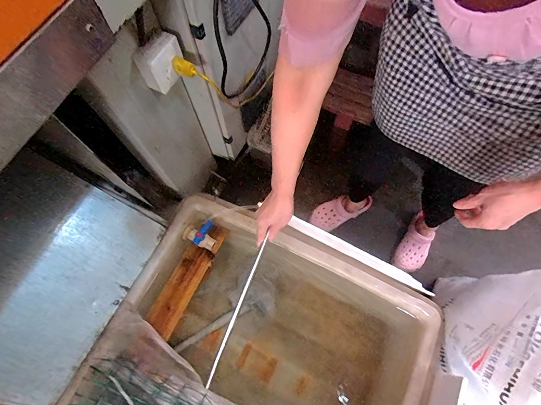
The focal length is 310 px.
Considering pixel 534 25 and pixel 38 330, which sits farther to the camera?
pixel 38 330

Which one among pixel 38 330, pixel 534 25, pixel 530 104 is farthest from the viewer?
pixel 38 330

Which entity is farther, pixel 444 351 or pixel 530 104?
pixel 444 351

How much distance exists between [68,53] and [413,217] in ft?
3.49

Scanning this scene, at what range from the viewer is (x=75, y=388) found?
747 millimetres

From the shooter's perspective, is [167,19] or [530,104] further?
[167,19]

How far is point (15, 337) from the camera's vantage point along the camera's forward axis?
0.71 meters

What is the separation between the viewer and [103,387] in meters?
0.77

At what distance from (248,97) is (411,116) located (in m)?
0.49

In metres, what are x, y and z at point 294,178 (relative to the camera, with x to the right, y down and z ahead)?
(0.044, -0.044, 0.559)

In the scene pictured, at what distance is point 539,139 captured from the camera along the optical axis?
49.6 centimetres

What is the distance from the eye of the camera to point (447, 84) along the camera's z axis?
523 mm

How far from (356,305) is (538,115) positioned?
0.74 m

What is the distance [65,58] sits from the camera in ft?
1.28

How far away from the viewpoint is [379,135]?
3.393ft

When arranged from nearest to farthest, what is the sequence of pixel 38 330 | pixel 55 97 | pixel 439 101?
pixel 55 97, pixel 439 101, pixel 38 330

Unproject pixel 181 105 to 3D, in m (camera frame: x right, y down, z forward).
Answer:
(-0.234, -0.258, 0.824)

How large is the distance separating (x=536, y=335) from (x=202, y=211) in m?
0.82

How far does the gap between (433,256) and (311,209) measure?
19.78 inches

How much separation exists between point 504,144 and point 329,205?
2.061 ft

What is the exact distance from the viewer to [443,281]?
39.00 inches

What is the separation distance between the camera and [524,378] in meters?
0.55

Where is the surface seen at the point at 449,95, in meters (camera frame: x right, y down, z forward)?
(0.318, -0.190, 0.537)
